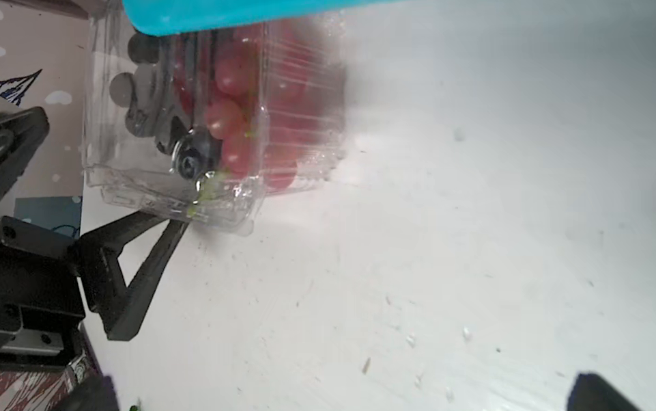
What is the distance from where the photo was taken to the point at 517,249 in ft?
0.532

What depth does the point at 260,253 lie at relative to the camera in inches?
10.87

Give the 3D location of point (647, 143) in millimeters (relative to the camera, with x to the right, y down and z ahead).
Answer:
(94, -17, 130)

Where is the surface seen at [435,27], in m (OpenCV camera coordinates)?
(0.044, -0.068, 0.180)

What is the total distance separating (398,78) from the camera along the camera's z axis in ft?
0.641

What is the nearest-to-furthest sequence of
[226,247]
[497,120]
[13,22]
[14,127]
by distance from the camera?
[497,120] → [14,127] → [226,247] → [13,22]

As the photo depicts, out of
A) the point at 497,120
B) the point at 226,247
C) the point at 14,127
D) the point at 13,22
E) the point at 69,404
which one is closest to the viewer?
the point at 69,404

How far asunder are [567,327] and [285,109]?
13.2 cm

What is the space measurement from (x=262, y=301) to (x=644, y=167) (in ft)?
0.668

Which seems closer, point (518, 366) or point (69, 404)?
point (69, 404)

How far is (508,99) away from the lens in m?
0.159

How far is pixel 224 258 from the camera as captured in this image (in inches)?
12.08

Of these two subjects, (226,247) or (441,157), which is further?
(226,247)

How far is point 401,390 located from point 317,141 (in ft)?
0.351

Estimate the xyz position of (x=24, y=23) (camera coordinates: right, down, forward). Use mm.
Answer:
(-349, -196, 516)

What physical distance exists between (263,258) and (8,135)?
13.8 centimetres

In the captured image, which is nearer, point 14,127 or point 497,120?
point 497,120

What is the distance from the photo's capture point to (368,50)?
207 mm

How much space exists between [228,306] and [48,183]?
1.284 ft

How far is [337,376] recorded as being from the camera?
0.233 meters

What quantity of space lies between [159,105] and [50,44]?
0.424 meters

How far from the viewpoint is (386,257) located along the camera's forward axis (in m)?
0.206

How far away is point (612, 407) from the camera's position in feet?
0.282
